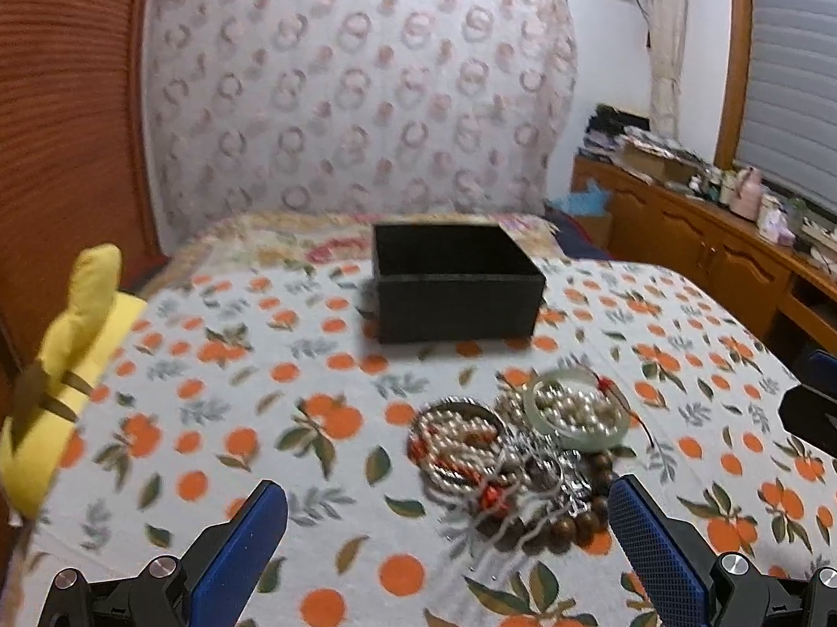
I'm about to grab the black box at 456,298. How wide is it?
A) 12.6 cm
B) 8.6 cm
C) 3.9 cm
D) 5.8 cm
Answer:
A) 12.6 cm
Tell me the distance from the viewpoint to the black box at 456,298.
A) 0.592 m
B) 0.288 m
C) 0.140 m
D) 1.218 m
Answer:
B) 0.288 m
